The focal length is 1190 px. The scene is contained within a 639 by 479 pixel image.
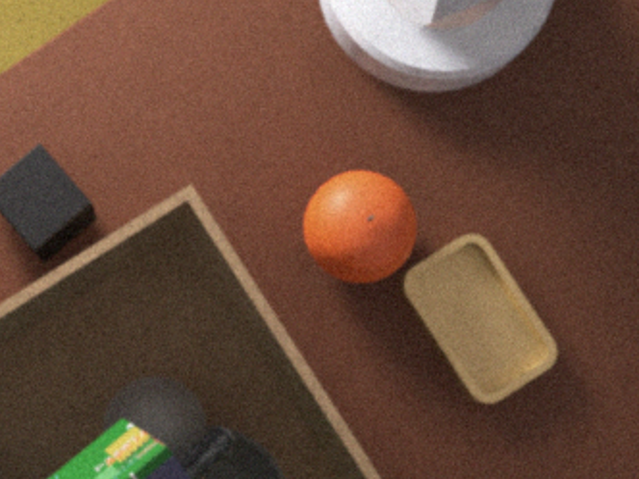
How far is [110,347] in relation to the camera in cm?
69.2

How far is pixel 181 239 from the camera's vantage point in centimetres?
70.7

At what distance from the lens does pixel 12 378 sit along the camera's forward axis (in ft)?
2.238

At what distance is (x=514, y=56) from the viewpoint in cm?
73.2

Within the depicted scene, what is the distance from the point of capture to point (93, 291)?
0.695 m

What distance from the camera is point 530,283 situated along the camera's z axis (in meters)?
0.734

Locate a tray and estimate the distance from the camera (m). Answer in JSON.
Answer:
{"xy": [478, 320], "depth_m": 0.724}
